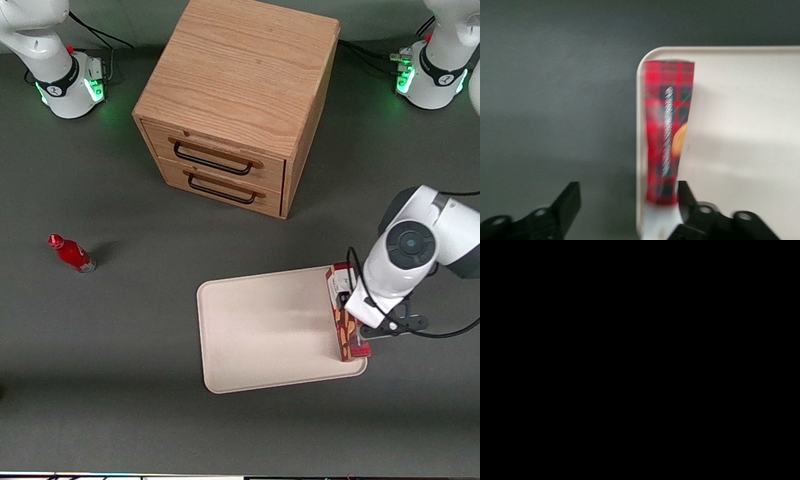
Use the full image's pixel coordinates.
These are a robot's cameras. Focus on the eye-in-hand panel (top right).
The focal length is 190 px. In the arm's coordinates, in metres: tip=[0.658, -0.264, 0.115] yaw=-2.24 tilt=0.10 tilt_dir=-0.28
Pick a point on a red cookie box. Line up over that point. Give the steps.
Red cookie box: pixel (667, 130)
Where the gripper would land: (634, 154)
Offset right in the image ≈ 0.036 m
Offset up in the image ≈ 0.044 m
Image right, in the arm's axes = (cos(yaw), sin(yaw)) = (cos(-2.24), sin(-2.24)) = (-0.620, -0.784)
Image up, in the arm's axes = (-sin(yaw), cos(yaw)) = (0.784, -0.620)
Move = offset right × image right + offset up × image up = 0.036 × (-0.620, -0.784) + 0.044 × (0.784, -0.620) = (0.012, -0.056) m
New position = tip + move = (0.658, -0.264) + (0.012, -0.056) = (0.670, -0.320) m
Length of the move = √(0.012² + (-0.056)²) = 0.057 m
Lined up to begin with (within 0.02 m)? 0.057 ≥ 0.02, so no
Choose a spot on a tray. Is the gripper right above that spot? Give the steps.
Tray: pixel (744, 125)
Where the gripper would land: (634, 154)
Offset right in the image ≈ 0.145 m
Offset up in the image ≈ 0.039 m
Image right, in the arm's axes = (cos(yaw), sin(yaw)) = (cos(-2.24), sin(-2.24)) = (-0.620, -0.784)
Image up, in the arm's axes = (-sin(yaw), cos(yaw)) = (0.784, -0.620)
Move = offset right × image right + offset up × image up = 0.145 × (-0.620, -0.784) + 0.039 × (0.784, -0.620) = (-0.059, -0.138) m
New position = tip + move = (0.658, -0.264) + (-0.059, -0.138) = (0.599, -0.402) m
Length of the move = √((-0.059)² + (-0.138)²) = 0.150 m
Lined up (within 0.02 m)? 0.150 ≥ 0.02, so no
